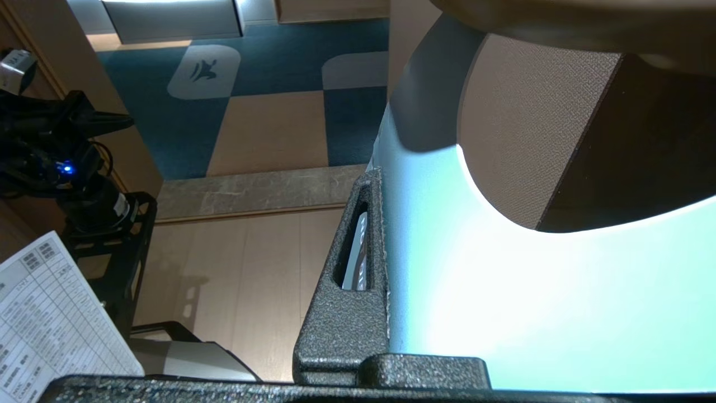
Question: At what distance from the camera does the spot at pixel (331, 81) appear?
a: 21.5 feet
b: 7.1 feet
c: 12.3 feet
d: 4.1 feet
Answer: b: 7.1 feet

Question: Estimate how far from the lens the spot at pixel (259, 51) is.
a: 12.7 feet
b: 8.2 feet
Answer: b: 8.2 feet

Question: What distance separates the spot at pixel (62, 137) from the camera?
a: 5.7 feet
b: 1.7 feet
c: 3.1 feet
Answer: b: 1.7 feet

Question: how far away is the spot at pixel (259, 51) from the spot at pixel (331, 81)
a: 2.3 feet
b: 1.3 feet
Answer: a: 2.3 feet

